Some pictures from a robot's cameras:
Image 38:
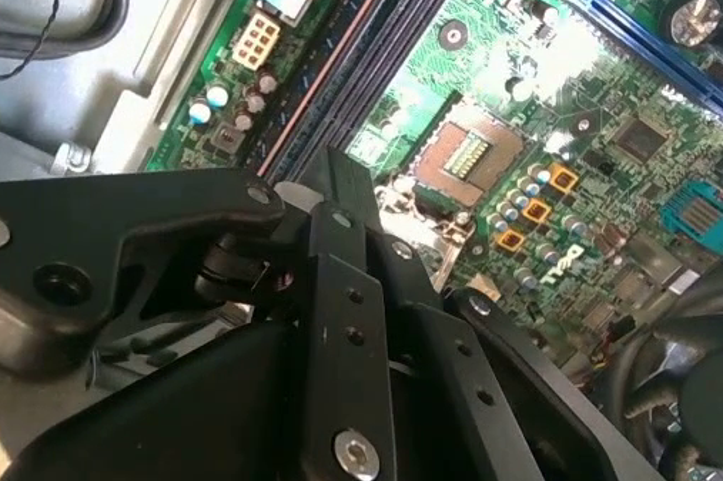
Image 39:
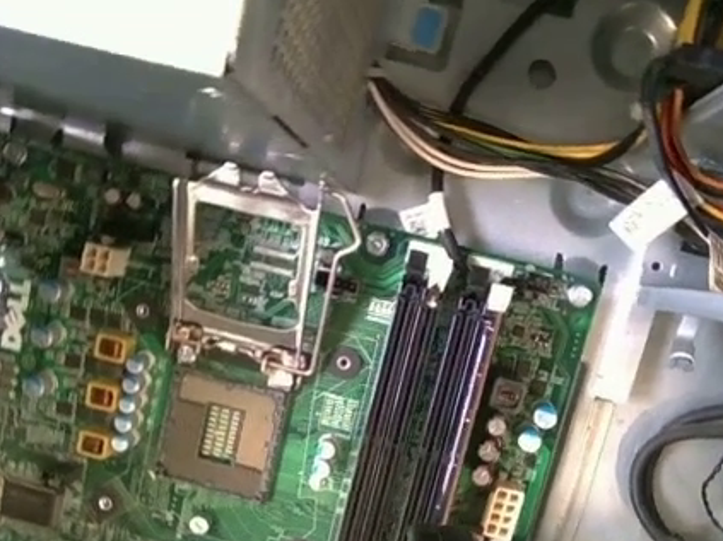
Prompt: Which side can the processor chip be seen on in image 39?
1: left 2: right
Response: 1: left

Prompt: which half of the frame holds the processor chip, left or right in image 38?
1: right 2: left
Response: 1: right

